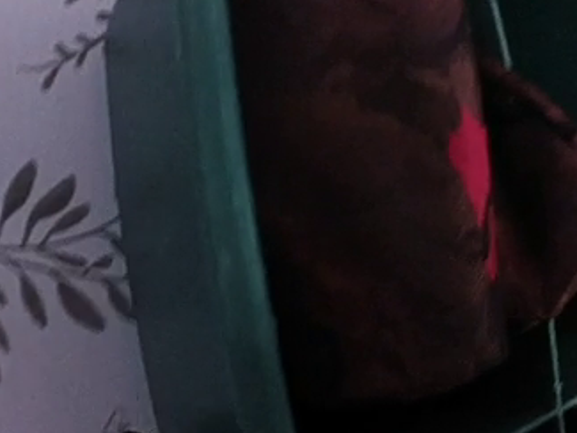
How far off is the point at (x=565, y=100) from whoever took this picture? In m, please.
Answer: 0.147 m.
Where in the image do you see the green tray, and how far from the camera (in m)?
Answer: (x=189, y=281), 0.087 m
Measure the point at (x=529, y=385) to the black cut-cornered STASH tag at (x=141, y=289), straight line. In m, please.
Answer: Not in this picture.
